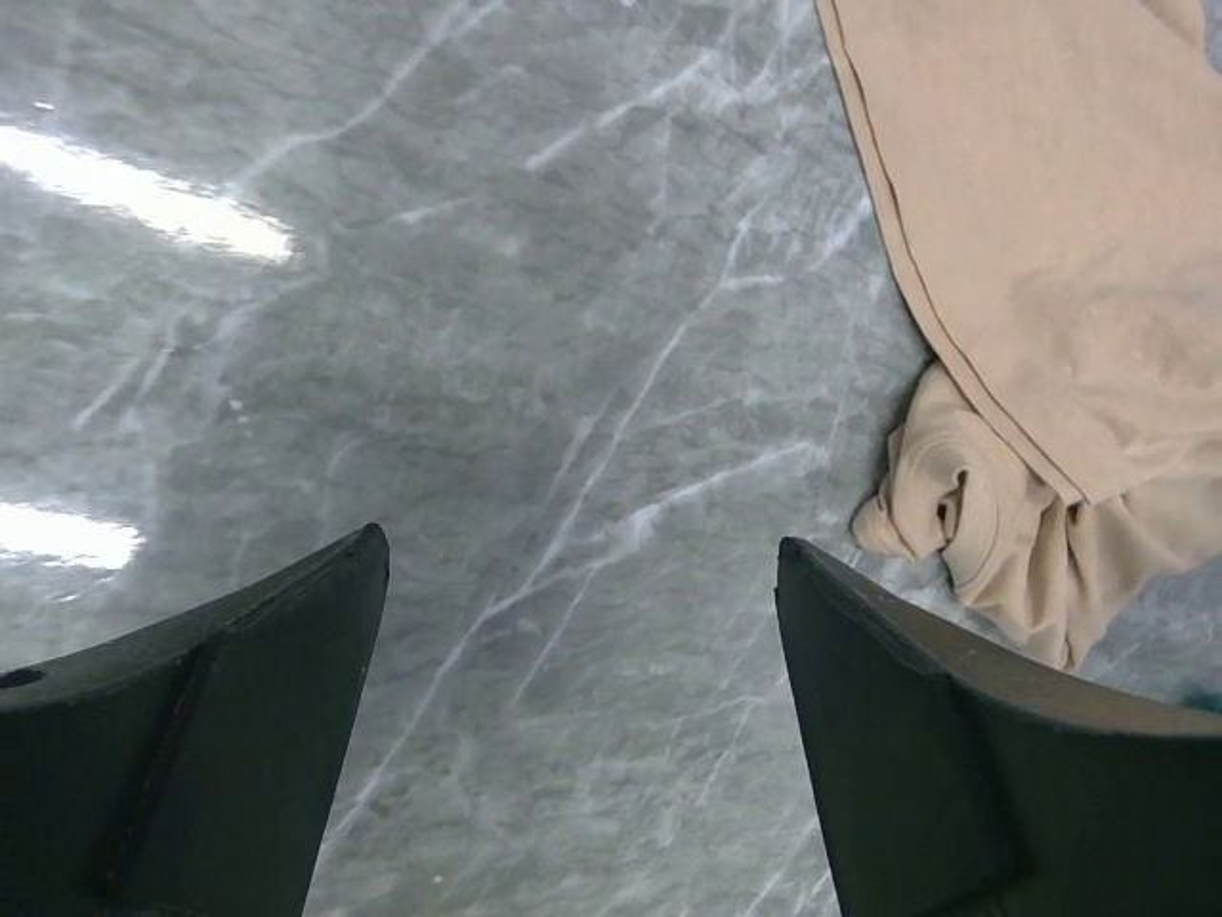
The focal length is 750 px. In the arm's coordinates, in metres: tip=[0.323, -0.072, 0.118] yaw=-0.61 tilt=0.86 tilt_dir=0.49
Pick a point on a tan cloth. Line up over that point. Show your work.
Tan cloth: at (1041, 134)
Going straight down, the gripper lands at: (438, 474)
Gap right in the picture ≈ 0.278 m
Gap up in the picture ≈ 0.142 m
Picture right, in the arm's axes = (cos(yaw), sin(yaw)) = (cos(-0.61), sin(-0.61)) = (0.820, -0.573)
Picture up, in the arm's axes = (-sin(yaw), cos(yaw)) = (0.573, 0.820)
Move = gap right · picture right + gap up · picture up = 0.278 · (0.820, -0.573) + 0.142 · (0.573, 0.820) = (0.309, -0.043) m
Target = tip + move = (0.323, -0.072) + (0.309, -0.043) = (0.632, -0.115) m
Distance to move = √(0.309² + (-0.043)²) = 0.312 m
Lined up before the move (within 0.02 m)? 0.312 ≥ 0.02, so no
